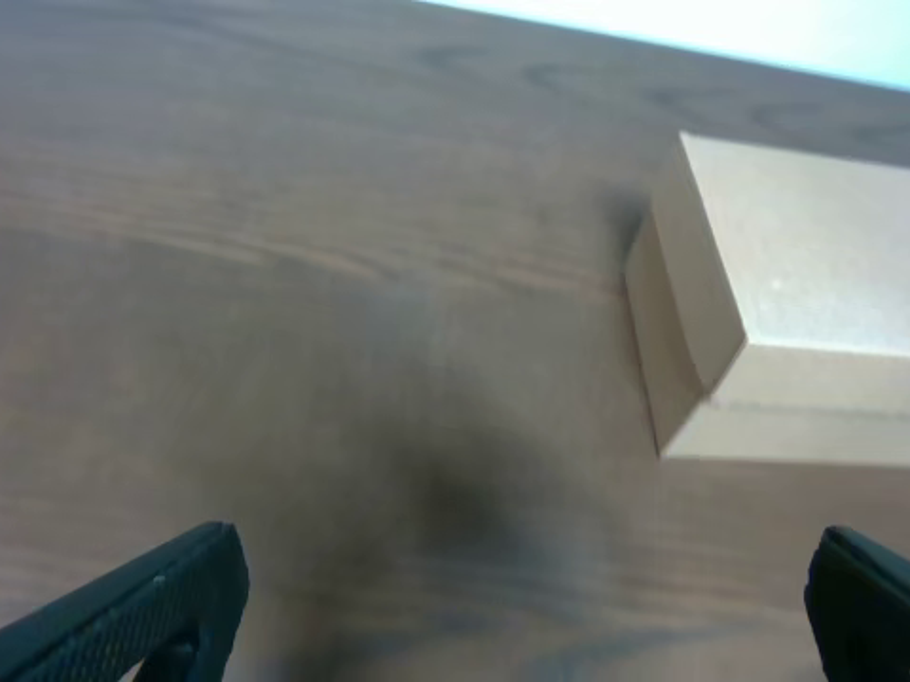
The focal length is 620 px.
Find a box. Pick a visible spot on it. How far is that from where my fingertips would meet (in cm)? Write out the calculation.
Where the fingertips would meet: at (517, 559), depth ≈ 9.5 cm
Box: at (873, 324), depth ≈ 24.9 cm
Ahead = object depth - fingertip depth = 24.9 - 9.5 = 15.4 cm
Right of the fingertips ≈ 14.3 cm
Down from the fingertips ≈ -4.1 cm
Straight-line distance = √(ahead² + right² + down²) = √(15.4² + 14.3² + (-4.1)²) = 21.4 cm
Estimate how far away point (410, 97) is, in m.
0.460
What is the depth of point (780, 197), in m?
0.292
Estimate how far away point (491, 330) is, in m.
0.339
